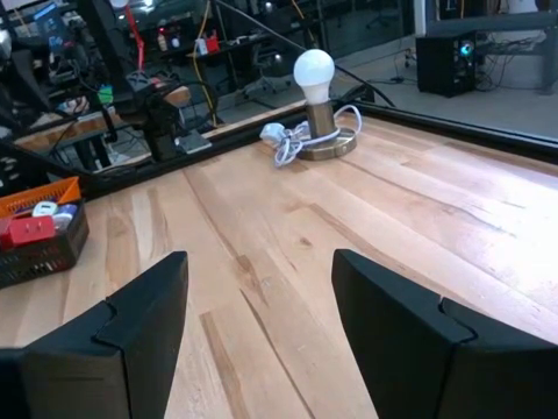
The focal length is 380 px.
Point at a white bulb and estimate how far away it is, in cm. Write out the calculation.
Pixel: (313, 65)
Opposite edges: (314, 49), (314, 104)
Size in the image = 104 − 49 = 55 px
Real size ≈ 8.2 cm
Distance from the camera = focal length × real size / size in the image = 380 × 8.2 / 55 = 56.7 cm
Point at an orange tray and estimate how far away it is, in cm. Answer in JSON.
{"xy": [8, 203], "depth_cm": 61.4}
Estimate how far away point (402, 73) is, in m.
3.840
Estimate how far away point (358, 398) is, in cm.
23.2
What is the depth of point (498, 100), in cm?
279.5
